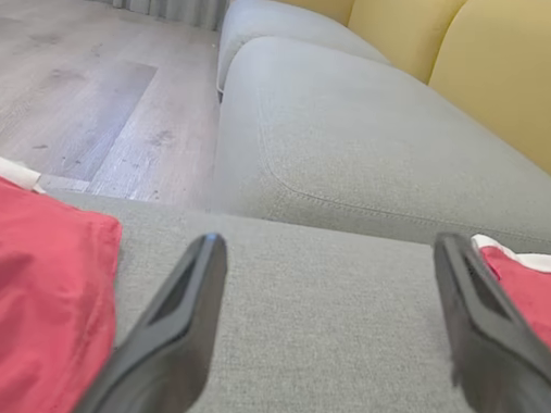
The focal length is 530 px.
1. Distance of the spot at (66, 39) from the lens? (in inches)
It's 93.0 in away.
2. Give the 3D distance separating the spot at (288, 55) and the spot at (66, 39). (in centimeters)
Just about 149.7 cm.
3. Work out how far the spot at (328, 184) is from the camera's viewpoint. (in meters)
Its depth is about 0.626 m.
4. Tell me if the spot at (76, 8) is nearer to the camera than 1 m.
no
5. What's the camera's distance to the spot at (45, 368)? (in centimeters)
21.7 cm or so.
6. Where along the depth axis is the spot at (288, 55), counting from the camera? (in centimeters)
About 123.9 cm from the camera.
